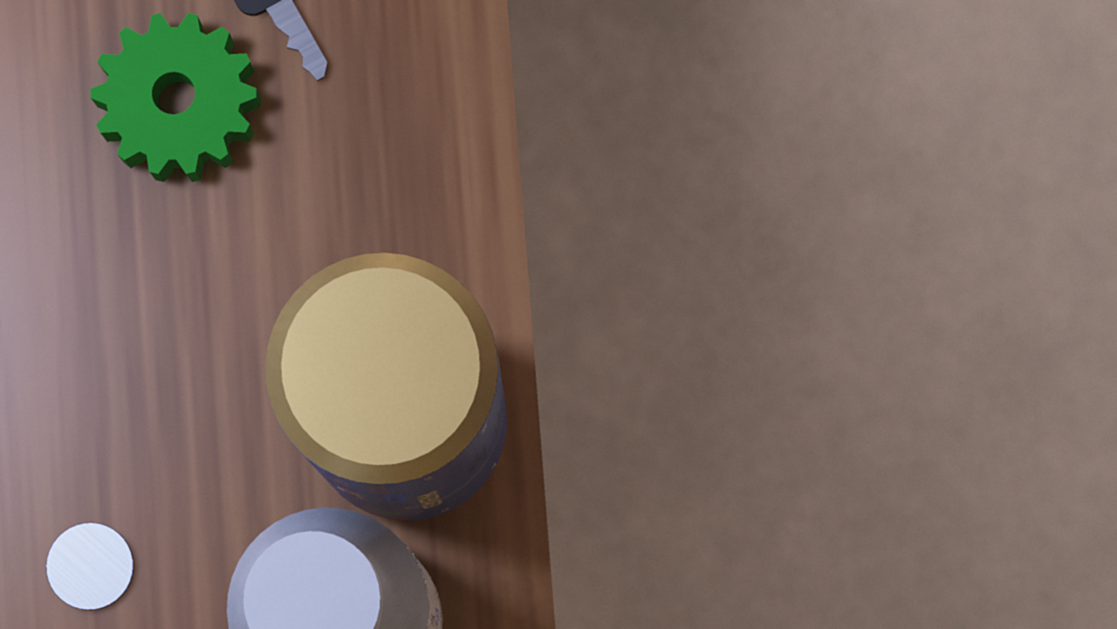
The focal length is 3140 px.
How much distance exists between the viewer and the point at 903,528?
1648 millimetres

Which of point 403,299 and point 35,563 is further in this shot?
point 35,563

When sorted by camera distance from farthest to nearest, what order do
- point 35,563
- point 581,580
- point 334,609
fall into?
point 581,580, point 35,563, point 334,609

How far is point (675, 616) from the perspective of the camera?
164.2 cm

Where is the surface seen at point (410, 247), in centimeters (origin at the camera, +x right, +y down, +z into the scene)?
(-4.0, -1.8, 85.0)

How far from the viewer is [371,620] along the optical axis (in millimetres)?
689

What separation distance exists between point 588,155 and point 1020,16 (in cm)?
24.4

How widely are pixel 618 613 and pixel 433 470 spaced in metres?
0.94

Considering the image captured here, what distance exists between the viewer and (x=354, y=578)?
27.17 inches

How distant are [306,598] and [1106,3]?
3.542 ft

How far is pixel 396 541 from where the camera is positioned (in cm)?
73.4

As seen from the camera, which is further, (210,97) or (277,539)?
(210,97)

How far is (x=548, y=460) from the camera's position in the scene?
5.423 ft

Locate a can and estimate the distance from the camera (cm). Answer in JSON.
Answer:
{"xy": [389, 384], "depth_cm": 71.1}

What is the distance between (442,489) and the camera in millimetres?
765

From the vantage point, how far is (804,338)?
1661 millimetres

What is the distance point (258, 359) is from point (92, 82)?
8.9cm

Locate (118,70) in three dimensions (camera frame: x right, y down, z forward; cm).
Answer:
(-11.8, -6.6, 84.3)

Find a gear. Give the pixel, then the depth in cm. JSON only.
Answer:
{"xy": [161, 69], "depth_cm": 84.3}
